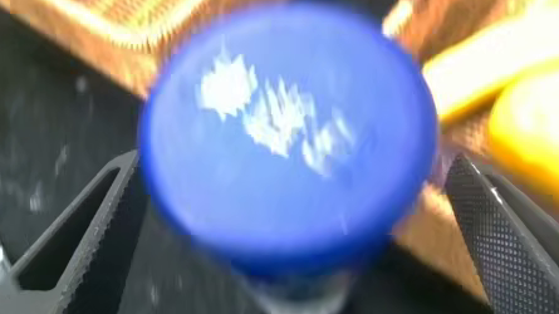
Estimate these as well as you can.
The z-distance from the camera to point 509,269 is 9.4 centimetres.
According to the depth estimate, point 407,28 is 21.1 centimetres from the camera.
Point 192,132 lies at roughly 7.0 centimetres from the camera.
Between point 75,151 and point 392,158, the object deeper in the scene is point 75,151.
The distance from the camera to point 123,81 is 27.8 centimetres.
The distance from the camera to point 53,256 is 8.5 centimetres.
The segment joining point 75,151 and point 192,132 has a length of 22.9 centimetres.
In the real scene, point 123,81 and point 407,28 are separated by 18.4 centimetres, point to point.
